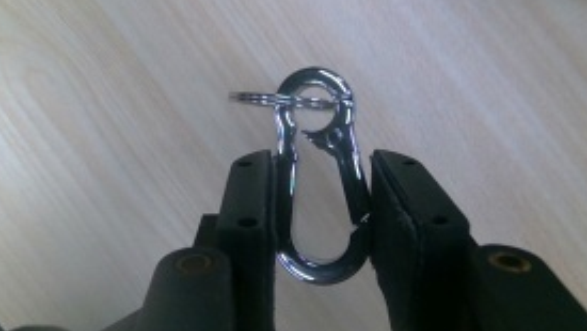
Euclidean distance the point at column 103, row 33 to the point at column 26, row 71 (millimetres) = 31
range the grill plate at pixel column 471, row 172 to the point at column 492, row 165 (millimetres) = not in this picture
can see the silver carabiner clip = yes
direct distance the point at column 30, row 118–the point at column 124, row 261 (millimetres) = 61
